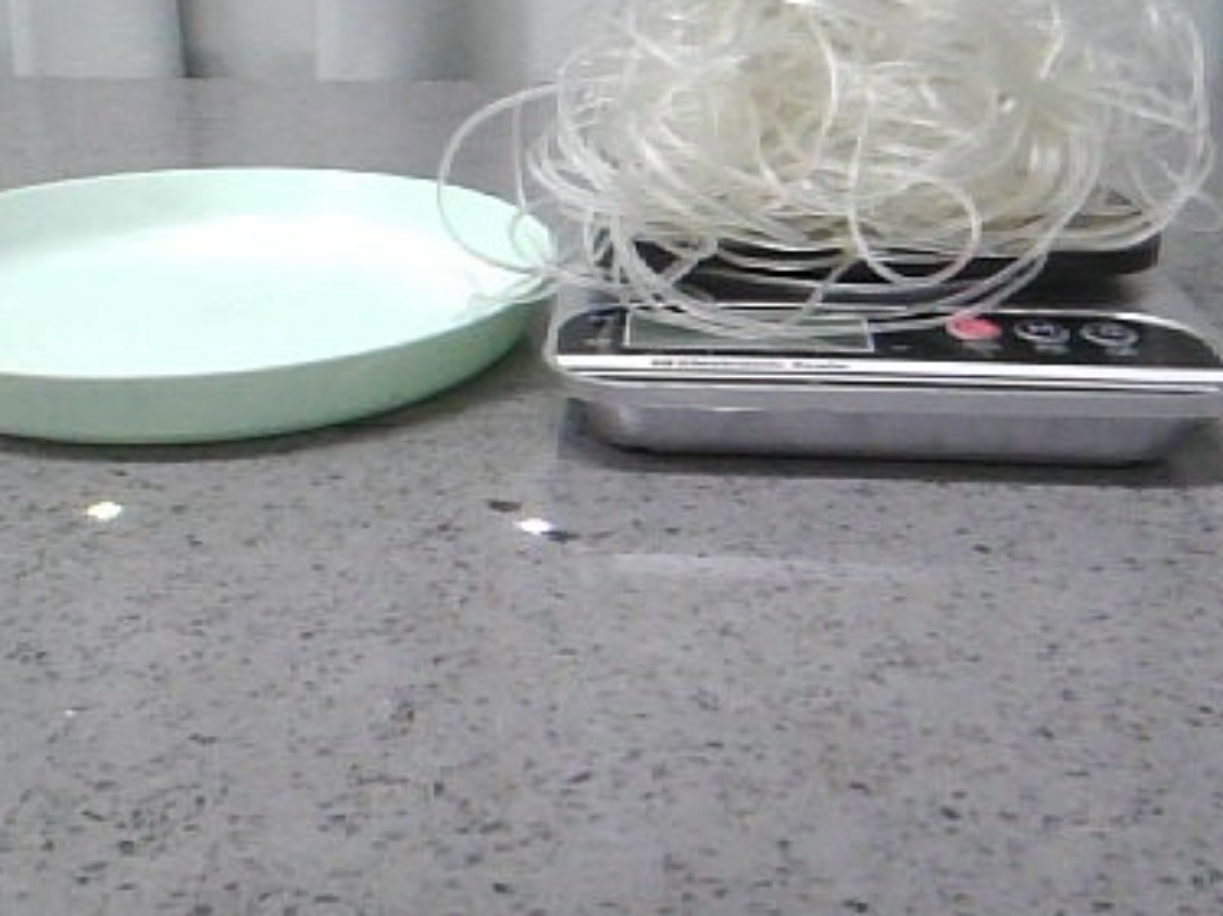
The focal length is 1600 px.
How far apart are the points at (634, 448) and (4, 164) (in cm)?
60.7
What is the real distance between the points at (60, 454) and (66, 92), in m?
0.480
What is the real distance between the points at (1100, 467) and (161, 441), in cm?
19.8
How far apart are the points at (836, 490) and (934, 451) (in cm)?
2.2
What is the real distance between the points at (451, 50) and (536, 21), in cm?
6.1
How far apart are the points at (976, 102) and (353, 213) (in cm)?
20.7
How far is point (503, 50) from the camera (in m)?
0.829
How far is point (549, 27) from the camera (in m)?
0.772
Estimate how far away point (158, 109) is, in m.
0.774
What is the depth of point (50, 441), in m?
0.343
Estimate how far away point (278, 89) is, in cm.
81.1
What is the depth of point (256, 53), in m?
0.805
